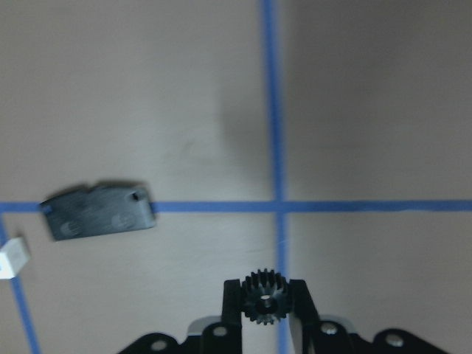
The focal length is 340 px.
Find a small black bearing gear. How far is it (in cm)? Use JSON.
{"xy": [266, 296], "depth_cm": 14.1}
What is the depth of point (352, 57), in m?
0.24
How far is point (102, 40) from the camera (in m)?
0.25
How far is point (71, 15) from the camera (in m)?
0.24
